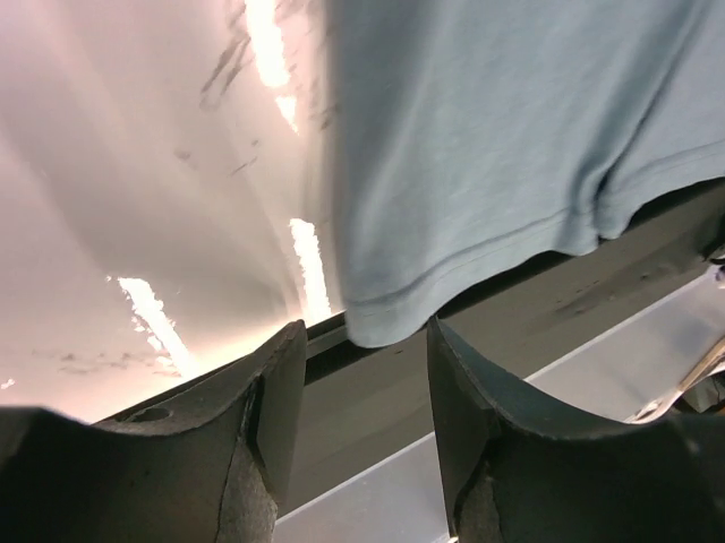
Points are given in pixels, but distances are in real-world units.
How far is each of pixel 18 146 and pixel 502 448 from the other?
0.10 m

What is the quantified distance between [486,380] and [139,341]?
0.331ft

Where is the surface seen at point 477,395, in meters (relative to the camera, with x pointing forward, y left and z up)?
(0.085, -0.021, -0.023)

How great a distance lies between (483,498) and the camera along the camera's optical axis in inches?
3.04

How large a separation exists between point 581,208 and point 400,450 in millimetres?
183

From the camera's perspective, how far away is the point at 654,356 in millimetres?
494

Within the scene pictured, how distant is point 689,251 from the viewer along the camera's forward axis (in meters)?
0.32

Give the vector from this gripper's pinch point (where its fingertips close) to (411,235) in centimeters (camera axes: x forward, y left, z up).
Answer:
(0.2, -1.6, 3.1)

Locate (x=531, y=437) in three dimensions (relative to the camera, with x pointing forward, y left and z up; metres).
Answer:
(0.055, -0.020, -0.020)

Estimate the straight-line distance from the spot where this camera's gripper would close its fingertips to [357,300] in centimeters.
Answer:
1.3

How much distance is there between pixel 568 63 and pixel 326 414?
0.17 meters

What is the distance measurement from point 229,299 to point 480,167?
0.09m

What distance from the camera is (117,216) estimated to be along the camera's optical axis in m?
0.10

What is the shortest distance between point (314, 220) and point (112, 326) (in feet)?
0.21

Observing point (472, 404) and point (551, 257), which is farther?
point (551, 257)

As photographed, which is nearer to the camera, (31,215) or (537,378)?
(31,215)

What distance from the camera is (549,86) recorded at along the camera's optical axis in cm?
14.7

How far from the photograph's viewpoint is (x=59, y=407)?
133 millimetres

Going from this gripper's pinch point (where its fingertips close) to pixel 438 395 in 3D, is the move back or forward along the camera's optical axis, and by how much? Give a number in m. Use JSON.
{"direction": "back", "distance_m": 0.024}

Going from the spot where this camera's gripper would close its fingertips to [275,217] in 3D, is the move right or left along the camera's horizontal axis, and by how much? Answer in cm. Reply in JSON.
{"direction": "left", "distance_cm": 2.5}

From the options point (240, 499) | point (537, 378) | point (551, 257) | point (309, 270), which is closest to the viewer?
point (240, 499)

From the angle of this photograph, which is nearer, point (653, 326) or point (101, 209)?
point (101, 209)

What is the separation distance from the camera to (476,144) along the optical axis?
144 mm

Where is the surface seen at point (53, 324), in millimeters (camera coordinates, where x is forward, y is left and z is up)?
(114, 82, -13)

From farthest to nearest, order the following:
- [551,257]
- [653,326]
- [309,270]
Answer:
[653,326]
[551,257]
[309,270]

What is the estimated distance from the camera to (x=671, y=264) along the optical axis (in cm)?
31.2

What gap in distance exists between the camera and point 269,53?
0.10 meters
